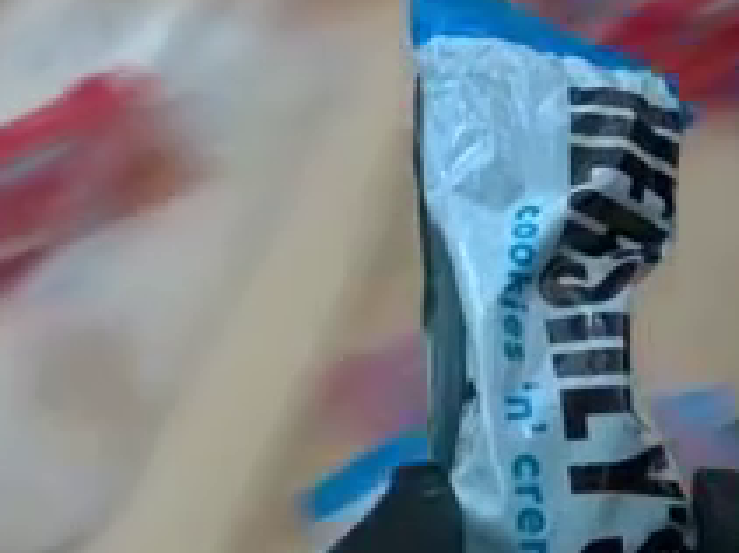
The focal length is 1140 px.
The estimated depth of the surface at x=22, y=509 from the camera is 31 cm.
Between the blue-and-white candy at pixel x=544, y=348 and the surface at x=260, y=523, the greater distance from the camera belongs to the surface at x=260, y=523.
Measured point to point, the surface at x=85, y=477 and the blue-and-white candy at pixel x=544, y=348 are 24 cm apart.
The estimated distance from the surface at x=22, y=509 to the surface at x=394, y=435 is 10 cm.
